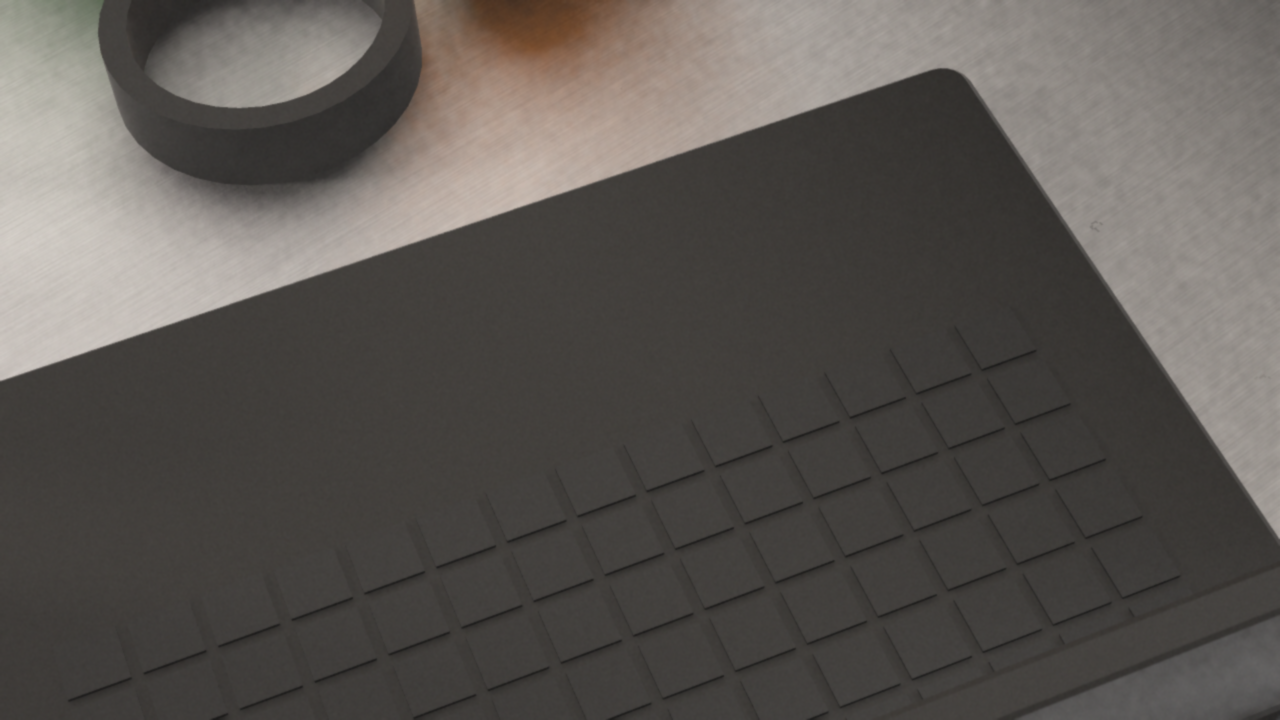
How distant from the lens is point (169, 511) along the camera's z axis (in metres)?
0.63

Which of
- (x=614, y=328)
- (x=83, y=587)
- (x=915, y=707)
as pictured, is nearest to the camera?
(x=915, y=707)

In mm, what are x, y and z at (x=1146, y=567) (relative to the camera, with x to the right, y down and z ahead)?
(125, 51, 608)

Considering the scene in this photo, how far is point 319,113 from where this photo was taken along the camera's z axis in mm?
697

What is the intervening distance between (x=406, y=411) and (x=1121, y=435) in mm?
186

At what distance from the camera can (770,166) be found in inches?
27.30

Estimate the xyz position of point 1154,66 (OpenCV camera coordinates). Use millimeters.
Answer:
(151, -86, 726)

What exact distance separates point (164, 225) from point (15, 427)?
0.276 ft

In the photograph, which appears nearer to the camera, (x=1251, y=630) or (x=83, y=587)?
(x=1251, y=630)

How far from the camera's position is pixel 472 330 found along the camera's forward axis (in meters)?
0.66

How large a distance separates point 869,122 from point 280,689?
236 millimetres

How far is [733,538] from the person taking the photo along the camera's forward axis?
61.9 cm

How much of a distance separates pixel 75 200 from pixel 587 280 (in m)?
0.16

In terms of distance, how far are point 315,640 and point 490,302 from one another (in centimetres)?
11.2

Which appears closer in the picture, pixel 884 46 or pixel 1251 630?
pixel 1251 630

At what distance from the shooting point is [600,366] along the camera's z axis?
0.65 m

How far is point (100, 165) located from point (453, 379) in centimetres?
14.2

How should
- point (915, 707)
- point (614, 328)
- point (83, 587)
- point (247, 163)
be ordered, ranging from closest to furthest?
1. point (915, 707)
2. point (83, 587)
3. point (614, 328)
4. point (247, 163)

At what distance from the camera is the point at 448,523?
625mm

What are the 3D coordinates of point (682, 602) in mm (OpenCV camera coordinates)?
(10, 60, 608)

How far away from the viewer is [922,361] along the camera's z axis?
0.65m

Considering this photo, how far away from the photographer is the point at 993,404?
64.1cm
